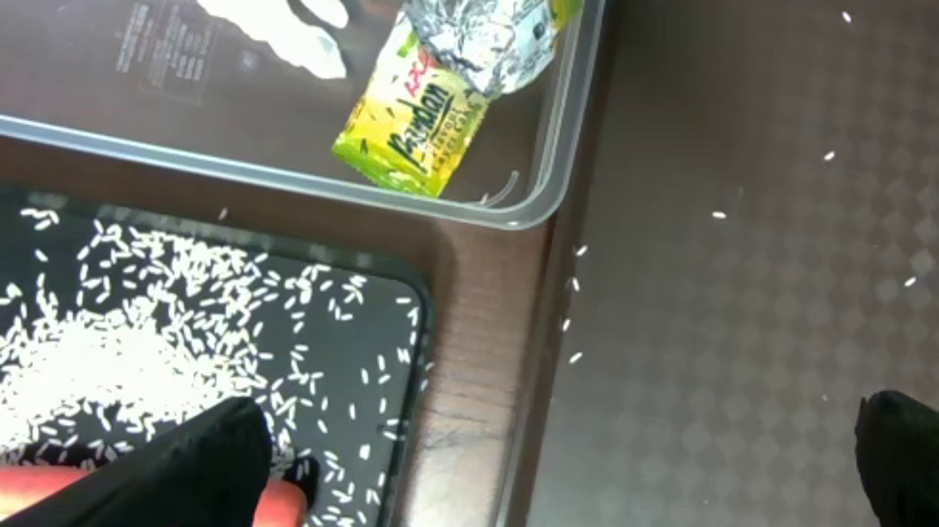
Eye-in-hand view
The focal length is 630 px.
Question: How far must I push the gripper forward so the fingertips line up with the black tray near (851, 209)? Tell me briefly.
Answer: 218 mm ahead.

Question: How should I move, left or right, to get my gripper in line with the black tray near (851, 209)? Tell me briefly.
Answer: Right, no doubt.

